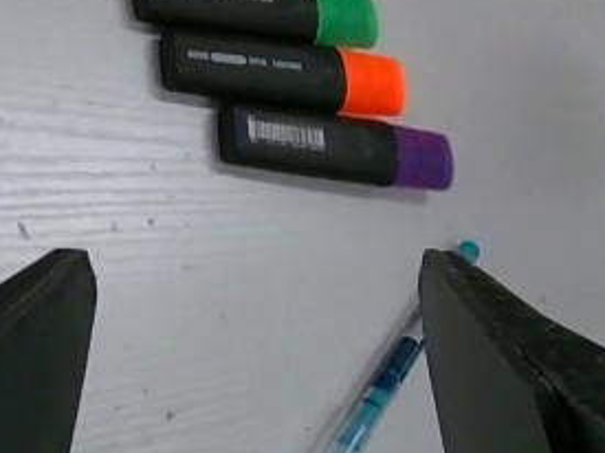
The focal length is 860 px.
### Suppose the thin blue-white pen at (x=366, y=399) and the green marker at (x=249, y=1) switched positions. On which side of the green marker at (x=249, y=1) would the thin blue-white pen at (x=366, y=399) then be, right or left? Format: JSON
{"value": "left"}

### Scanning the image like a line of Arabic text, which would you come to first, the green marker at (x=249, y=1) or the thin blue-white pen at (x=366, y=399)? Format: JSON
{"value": "the thin blue-white pen"}

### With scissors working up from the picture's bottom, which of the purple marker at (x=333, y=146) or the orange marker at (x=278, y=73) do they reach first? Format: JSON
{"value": "the purple marker"}

